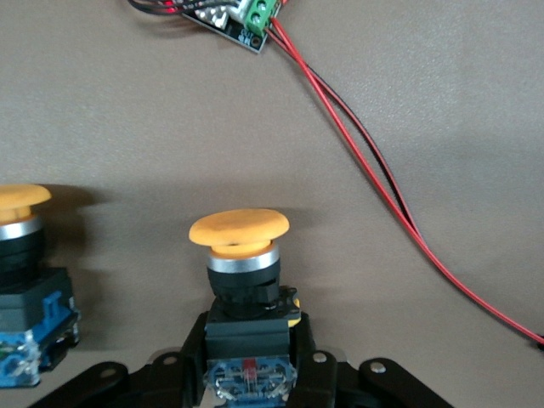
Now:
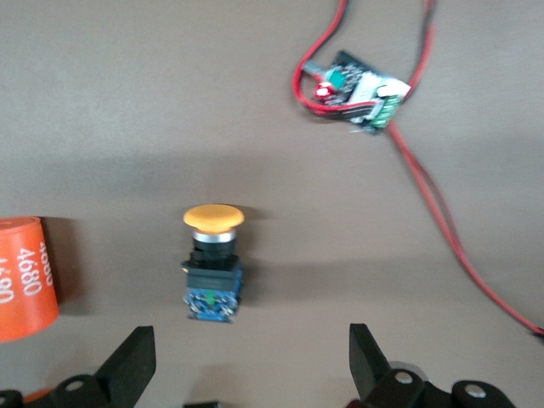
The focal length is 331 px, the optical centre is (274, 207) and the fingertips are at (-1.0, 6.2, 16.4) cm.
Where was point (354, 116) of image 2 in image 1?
[211, 9]
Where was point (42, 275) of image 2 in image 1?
out of view
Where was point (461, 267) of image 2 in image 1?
[419, 254]
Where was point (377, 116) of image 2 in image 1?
[249, 8]
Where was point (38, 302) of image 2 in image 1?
out of view
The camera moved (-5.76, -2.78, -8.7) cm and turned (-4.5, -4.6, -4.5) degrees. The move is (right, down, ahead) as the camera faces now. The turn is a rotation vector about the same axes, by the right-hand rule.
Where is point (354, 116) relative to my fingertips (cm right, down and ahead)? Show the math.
Same point in image 1: (211, 9)
Lens distortion: small
Corrected for the turn = (211, 9) rotated by (4.5, 4.6, 4.5) degrees = (253, -29)
Parallax in y = -29 - 116 = -145 px
Pixels from centre = -29 - 207 = -236 px
Depth = (focal length * move down - pixels from centre * move ahead) / parallax = (331 * (-2.78) - (-236) * (-8.7)) / (-145) = (-920.18 - 2053.2) / (-145) = -2973.38 / (-145) = 20.5 cm
Right of the camera = (x - centre x) * depth / focal length = (354 - 274) * 20.5 / 331 = 5.0 cm
Down from the camera = (y - centre y) * depth / focal length = (116 - 207) * 20.5 / 331 = -5.6 cm
Offset = (right, down, depth) - fingertips = (5.0, -5.6, 20.5) - (-1.0, 6.2, 16.4) = (6.0, -11.8, 4.1) cm
Between the fingers? no
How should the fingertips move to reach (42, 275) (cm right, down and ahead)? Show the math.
Same point in image 1: out of view, so can't triangulate
Depth by eye ~ 24.0 cm
Right of the camera ~ -17.1 cm
Down from the camera ~ 5.0 cm
Offset = (right, down, depth) - fingertips = (-17.1, 5.0, 24.0) - (-1.0, 6.2, 16.4) = (-16.1, -1.2, 7.6) cm
Between the fingers? no
